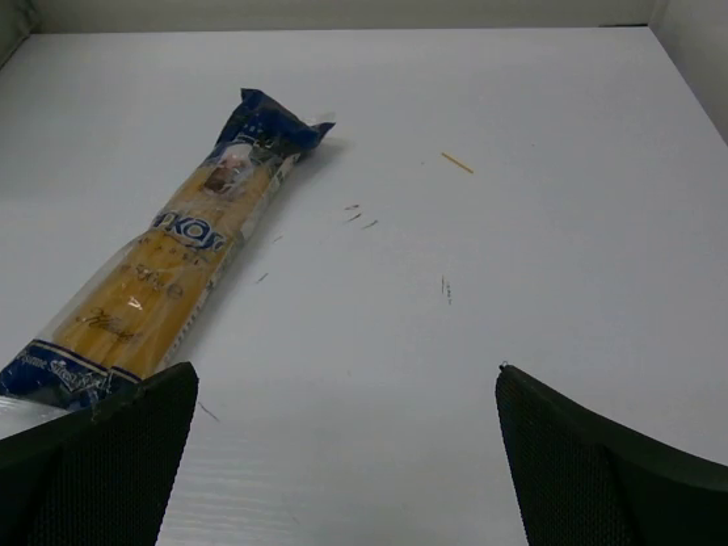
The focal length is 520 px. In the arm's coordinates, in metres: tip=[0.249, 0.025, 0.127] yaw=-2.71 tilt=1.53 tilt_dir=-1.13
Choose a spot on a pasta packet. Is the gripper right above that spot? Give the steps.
Pasta packet: pixel (118, 334)
Going straight down, the gripper lands at: (367, 505)
Offset right in the picture ≈ -0.129 m
Offset up in the picture ≈ 0.077 m
Picture right, in the arm's axes = (cos(yaw), sin(yaw)) = (cos(-2.71), sin(-2.71)) = (-0.908, -0.418)
Picture up, in the arm's axes = (-sin(yaw), cos(yaw)) = (0.418, -0.908)
Move = offset right × picture right + offset up × picture up = -0.129 × (-0.908, -0.418) + 0.077 × (0.418, -0.908) = (0.149, -0.016) m
Goal = tip + move = (0.249, 0.025) + (0.149, -0.016) = (0.398, 0.009) m
Length of the move = √(0.149² + (-0.016)²) = 0.150 m
Lined up (within 0.02 m)? 0.150 ≥ 0.02, so no
